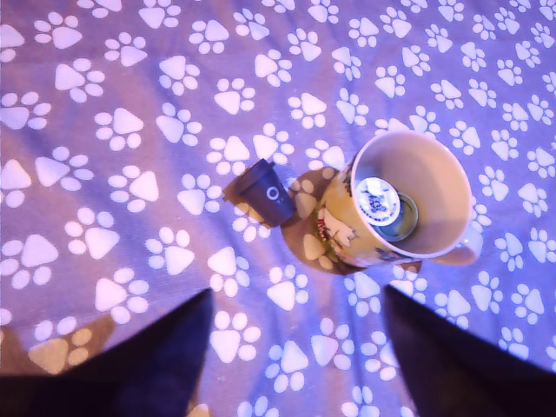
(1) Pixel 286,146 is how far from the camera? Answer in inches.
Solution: 12.2
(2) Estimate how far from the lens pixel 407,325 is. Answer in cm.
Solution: 10.3
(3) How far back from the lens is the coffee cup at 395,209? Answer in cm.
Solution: 27.1
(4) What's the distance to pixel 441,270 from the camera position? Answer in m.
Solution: 0.316
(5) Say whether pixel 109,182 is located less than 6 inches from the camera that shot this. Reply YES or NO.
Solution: NO
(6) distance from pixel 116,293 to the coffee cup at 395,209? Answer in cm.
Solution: 19.0
